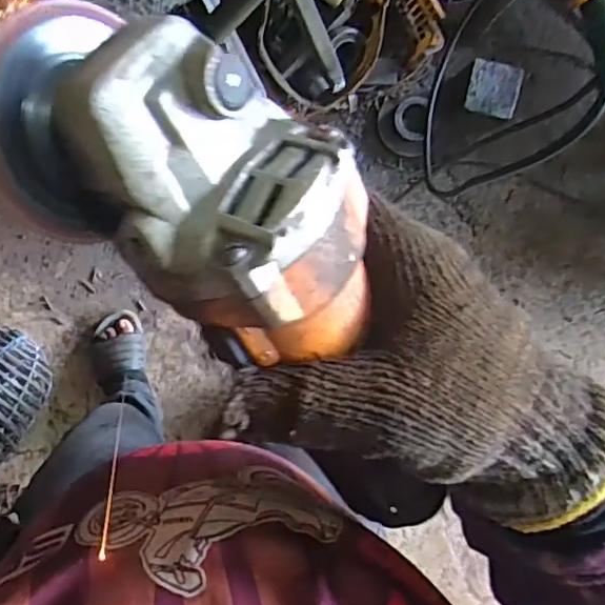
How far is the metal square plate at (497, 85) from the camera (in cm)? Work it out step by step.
Opposite edges: (500, 62), (487, 116)
Real span: about 10.8 cm
Span in pixels = sqrt((500 - 487)^2 + (116 - 62)^2) = 56 px
Focal length: about 610 px
Depth = focal length * real span / span in pixels = 610 * 10.8 / 56 = 117.6 cm
